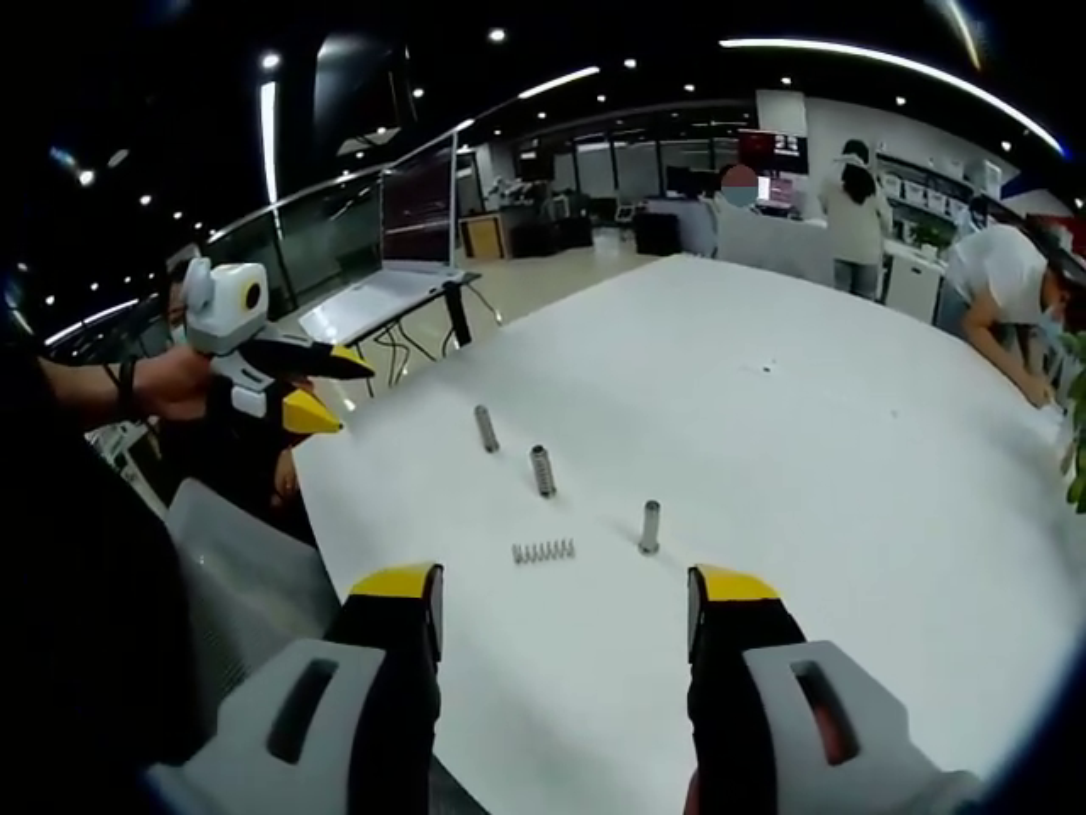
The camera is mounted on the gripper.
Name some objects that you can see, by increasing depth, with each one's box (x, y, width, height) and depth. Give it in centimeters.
- metal bolt: [638, 499, 22, 56]; 26.6 cm
- metal spring: [512, 538, 63, 27]; 29.2 cm
- metal spring: [529, 445, 28, 52]; 31.1 cm
- metal spring: [475, 404, 24, 49]; 39.1 cm
- computer monitor: [380, 139, 73, 124]; 52.0 cm
- computer monitor: [738, 129, 71, 46]; 208.1 cm
- computer monitor: [757, 177, 37, 32]; 224.9 cm
- computer monitor: [665, 165, 29, 30]; 422.9 cm
- computer monitor: [519, 149, 36, 33]; 457.7 cm
- gray chair: [614, 202, 22, 39]; 480.4 cm

